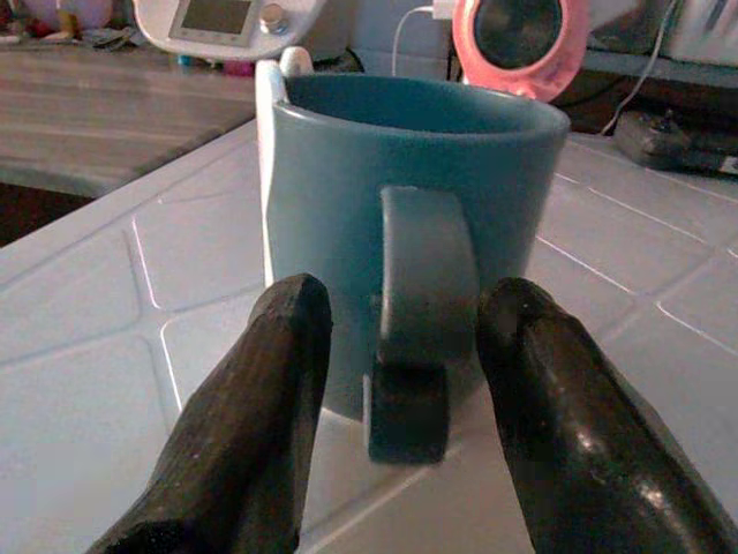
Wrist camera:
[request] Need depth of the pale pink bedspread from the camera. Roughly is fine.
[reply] not in the image
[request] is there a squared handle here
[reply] yes
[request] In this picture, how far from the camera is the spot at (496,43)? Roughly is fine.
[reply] about 47cm
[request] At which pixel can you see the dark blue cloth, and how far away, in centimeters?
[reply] not in view
